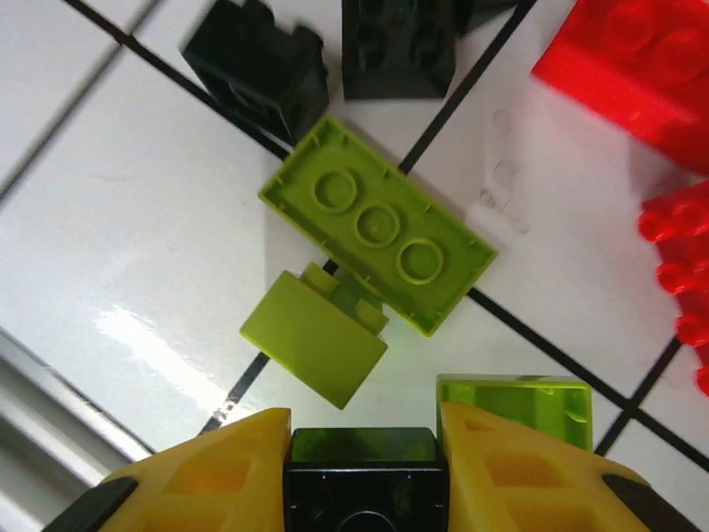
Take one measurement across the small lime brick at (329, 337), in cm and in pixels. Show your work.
Physical span ≈ 3.1 cm
Endpoints: (267, 291), (371, 368)
Span in the image = √((371 - 267)² + (368 - 291)²) = 129 px
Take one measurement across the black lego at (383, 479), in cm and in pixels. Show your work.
Physical span ≈ 2.8 cm
Endpoints: (284, 479), (448, 479)
Span in the image = 448 - 284 = 164 px
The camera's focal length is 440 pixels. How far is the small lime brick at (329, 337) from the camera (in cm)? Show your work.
Depth = focal length · physical span / span in the image = 440 · 3.1 / 129 = 10.6 cm
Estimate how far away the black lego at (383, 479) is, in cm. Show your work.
Depth = focal length · physical span / span in the image = 440 · 2.8 / 164 = 7.5 cm
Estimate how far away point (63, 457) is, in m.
0.133
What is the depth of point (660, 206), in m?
0.126
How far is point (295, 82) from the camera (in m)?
0.110
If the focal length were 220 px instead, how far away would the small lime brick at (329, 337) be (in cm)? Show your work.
Depth = focal length · physical span / span in the image = 220 · 3.1 / 129 = 5.3 cm
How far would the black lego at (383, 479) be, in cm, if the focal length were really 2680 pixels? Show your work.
Depth = focal length · physical span / span in the image = 2680 · 2.8 / 164 = 45.8 cm
